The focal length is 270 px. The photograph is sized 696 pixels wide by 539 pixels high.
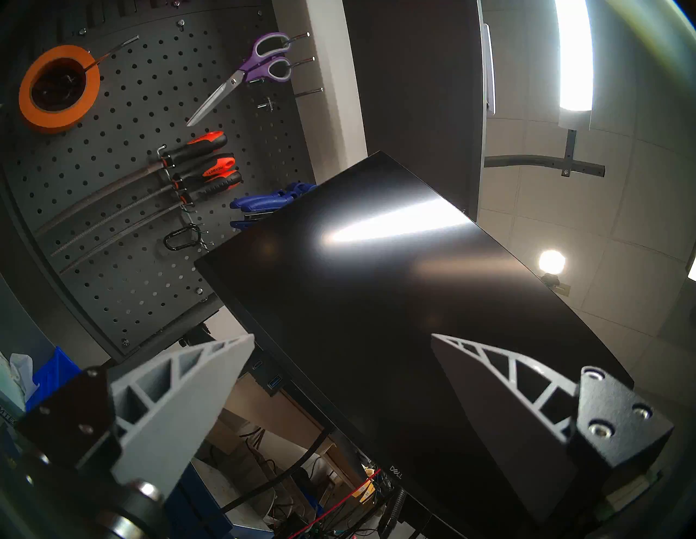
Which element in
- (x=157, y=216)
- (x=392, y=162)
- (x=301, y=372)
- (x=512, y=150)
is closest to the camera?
(x=301, y=372)

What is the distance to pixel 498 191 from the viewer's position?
1.541 meters

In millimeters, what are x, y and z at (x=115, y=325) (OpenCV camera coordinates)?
(-367, 95, 375)

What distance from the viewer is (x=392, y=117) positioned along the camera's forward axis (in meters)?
0.585

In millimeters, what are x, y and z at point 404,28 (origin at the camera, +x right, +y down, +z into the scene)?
(120, -470, 446)

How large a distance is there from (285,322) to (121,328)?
31.9cm

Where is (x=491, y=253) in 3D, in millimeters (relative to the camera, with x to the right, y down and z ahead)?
(221, -20, 379)

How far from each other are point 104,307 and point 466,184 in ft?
2.368

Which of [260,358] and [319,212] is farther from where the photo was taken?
[319,212]

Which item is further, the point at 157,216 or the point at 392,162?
the point at 392,162

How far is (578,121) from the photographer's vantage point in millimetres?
442

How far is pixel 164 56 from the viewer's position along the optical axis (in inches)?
12.40

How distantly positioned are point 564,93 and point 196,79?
691 millimetres

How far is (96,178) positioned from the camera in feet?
1.004

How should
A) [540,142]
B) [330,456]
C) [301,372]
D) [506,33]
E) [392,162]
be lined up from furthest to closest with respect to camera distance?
[540,142] > [506,33] > [330,456] > [392,162] > [301,372]

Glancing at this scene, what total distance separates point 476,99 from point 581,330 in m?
0.438

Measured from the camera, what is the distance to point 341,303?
30.3cm

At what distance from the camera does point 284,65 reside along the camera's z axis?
0.376 meters

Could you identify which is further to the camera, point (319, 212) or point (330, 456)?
point (330, 456)

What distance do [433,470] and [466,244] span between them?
0.290m

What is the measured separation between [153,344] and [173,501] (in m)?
0.333

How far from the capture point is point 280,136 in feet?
1.662

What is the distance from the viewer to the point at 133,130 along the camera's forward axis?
1.064 ft
